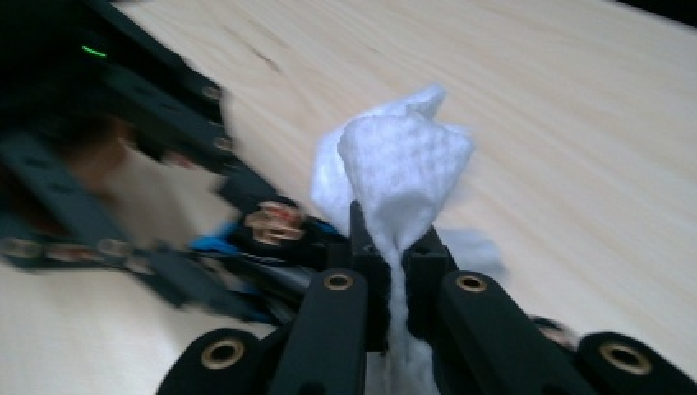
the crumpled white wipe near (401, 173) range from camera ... 8.8 cm
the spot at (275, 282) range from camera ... 11.8 cm
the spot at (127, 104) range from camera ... 12.8 cm
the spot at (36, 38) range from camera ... 11.3 cm
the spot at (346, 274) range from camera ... 7.4 cm
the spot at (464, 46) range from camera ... 30.9 cm
